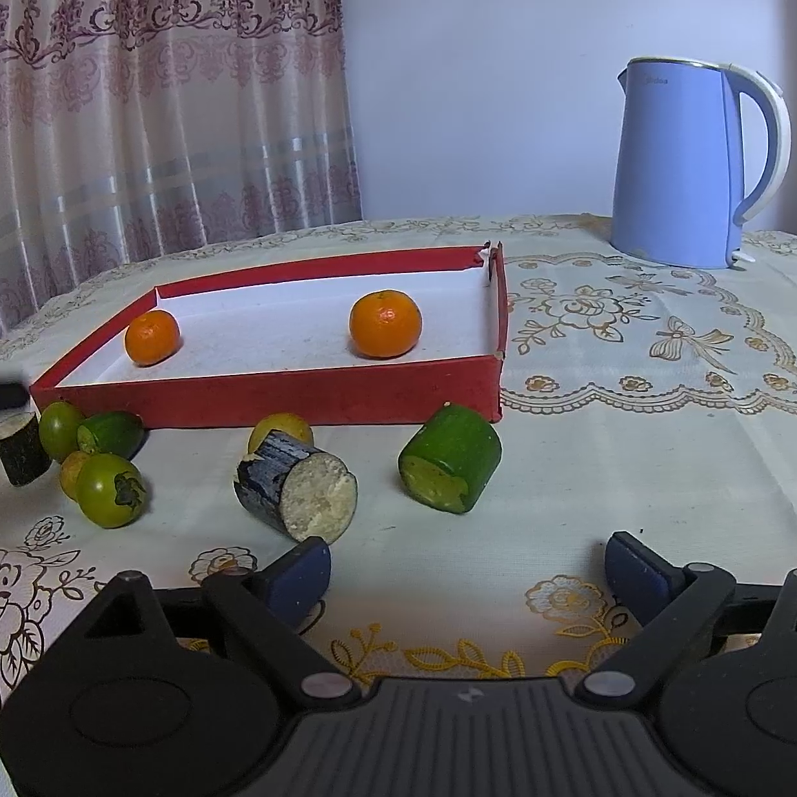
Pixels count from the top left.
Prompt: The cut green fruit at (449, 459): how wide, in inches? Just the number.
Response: 1.2

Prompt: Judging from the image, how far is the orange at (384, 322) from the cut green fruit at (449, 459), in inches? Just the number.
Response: 5.1

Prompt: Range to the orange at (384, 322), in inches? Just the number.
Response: 10.4

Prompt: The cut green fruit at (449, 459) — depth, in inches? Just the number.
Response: 6.4

